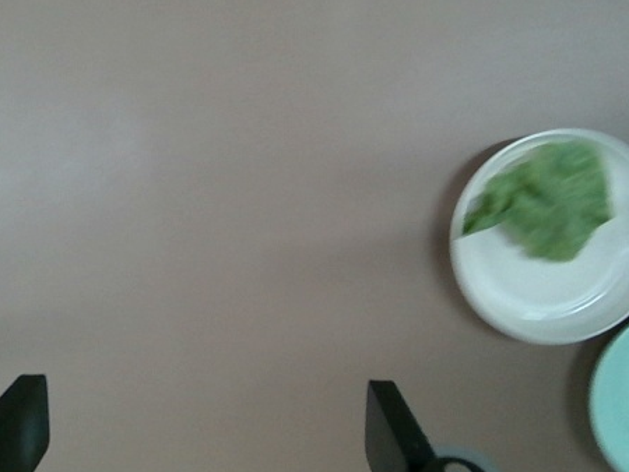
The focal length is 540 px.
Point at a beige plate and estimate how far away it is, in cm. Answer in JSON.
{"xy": [545, 310], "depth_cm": 51.6}
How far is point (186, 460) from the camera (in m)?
0.537
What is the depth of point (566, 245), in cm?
50.7
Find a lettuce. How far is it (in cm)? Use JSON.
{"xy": [545, 200], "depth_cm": 50.1}
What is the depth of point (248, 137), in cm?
51.3
